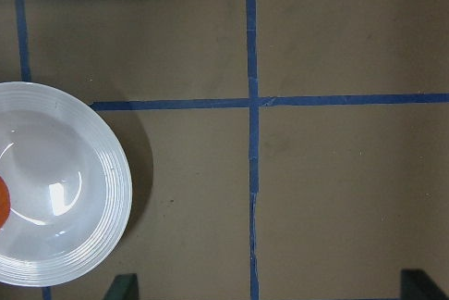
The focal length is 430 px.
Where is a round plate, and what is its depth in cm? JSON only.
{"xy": [59, 158], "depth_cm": 47.4}
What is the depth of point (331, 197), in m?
0.487
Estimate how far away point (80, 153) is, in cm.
46.6
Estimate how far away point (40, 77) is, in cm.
46.8
